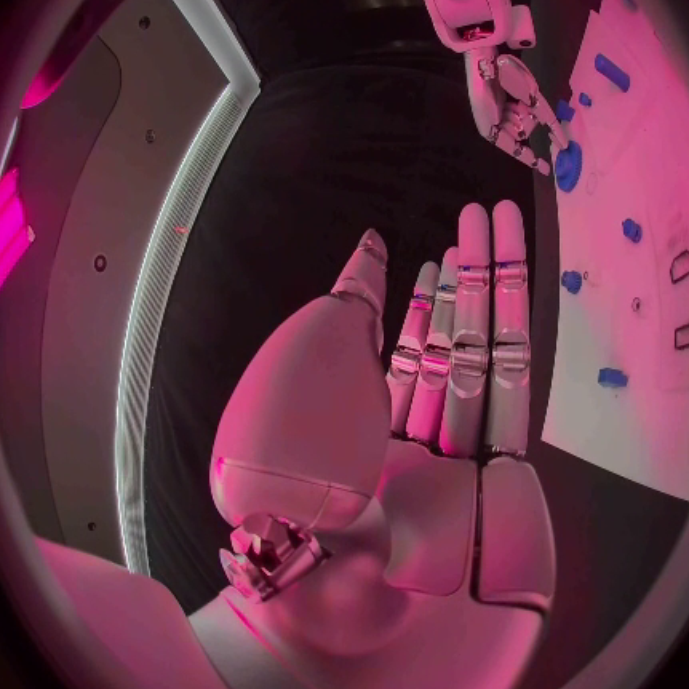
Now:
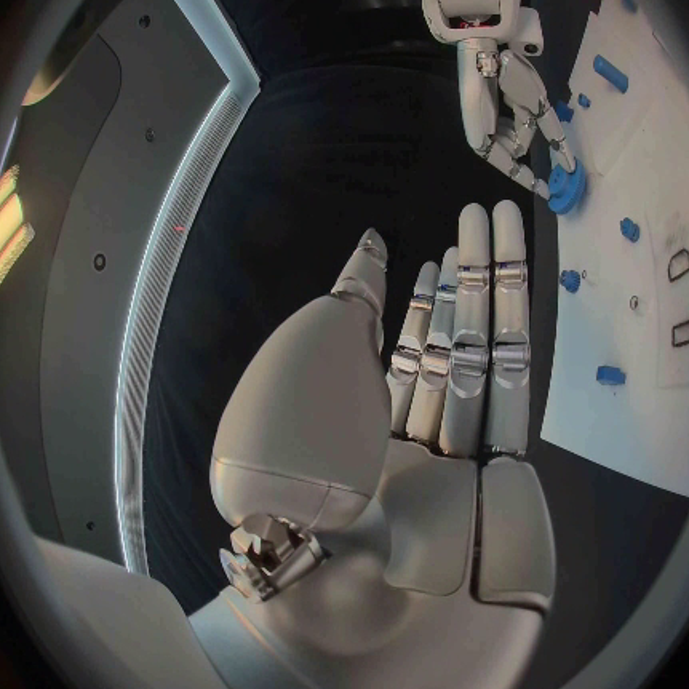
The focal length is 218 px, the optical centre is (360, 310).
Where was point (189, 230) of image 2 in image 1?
[189, 233]
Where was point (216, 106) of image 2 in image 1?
[216, 107]
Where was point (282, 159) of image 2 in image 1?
[282, 159]
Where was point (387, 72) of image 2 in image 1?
[387, 72]
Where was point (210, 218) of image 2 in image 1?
[210, 219]
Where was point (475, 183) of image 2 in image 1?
[476, 182]
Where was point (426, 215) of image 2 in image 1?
[426, 214]
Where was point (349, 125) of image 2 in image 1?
[349, 125]
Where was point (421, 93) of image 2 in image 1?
[421, 93]
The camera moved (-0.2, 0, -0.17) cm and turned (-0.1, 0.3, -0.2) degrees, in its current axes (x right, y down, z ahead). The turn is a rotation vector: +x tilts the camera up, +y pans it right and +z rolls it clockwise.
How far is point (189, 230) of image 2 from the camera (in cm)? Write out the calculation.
In image 1: (189, 233)
Lens distortion: too large to triangulate
Depth by eye ≈ 101.5 cm
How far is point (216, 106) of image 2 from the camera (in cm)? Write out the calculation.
In image 1: (216, 107)
Lens distortion: too large to triangulate
Depth by eye ≈ 96.3 cm
